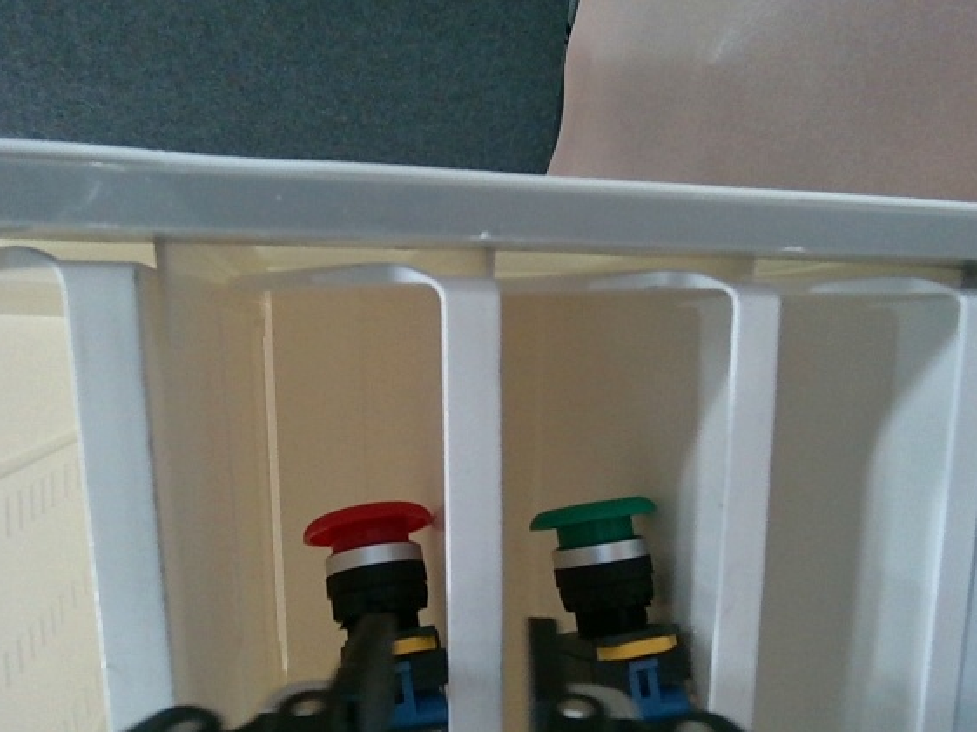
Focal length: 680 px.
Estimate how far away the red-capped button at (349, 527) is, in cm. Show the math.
Physical size ≈ 3.9 cm
Edge pixels: (303, 536), (430, 514)
Size in pixels = √((430 - 303)² + (536 - 514)²) = 129 px
Depth = focal length · physical size / size in pixels = 680 · 3.9 / 129 = 20.6 cm
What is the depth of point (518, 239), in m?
0.128
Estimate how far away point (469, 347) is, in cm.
13.6
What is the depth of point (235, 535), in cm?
18.1
